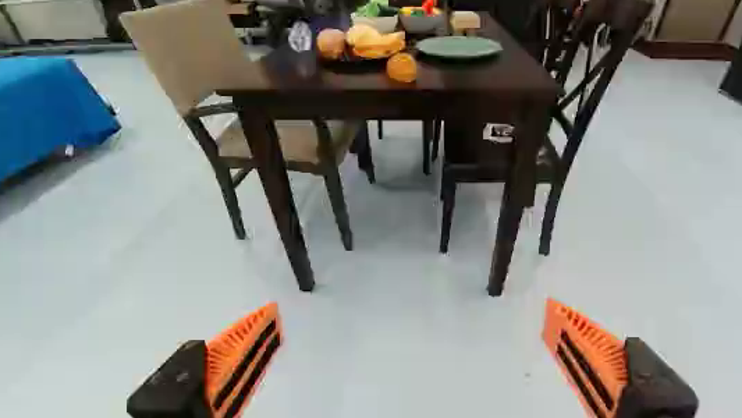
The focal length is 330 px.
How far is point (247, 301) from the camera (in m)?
1.180
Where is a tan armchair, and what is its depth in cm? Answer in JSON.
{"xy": [198, 50], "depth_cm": 105.2}
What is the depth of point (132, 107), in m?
2.615
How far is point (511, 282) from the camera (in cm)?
123.0
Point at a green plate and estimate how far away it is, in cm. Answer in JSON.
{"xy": [461, 46], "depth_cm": 98.6}
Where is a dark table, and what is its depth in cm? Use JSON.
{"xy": [372, 103], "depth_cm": 74.3}
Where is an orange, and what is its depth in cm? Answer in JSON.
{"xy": [401, 67], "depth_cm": 74.7}
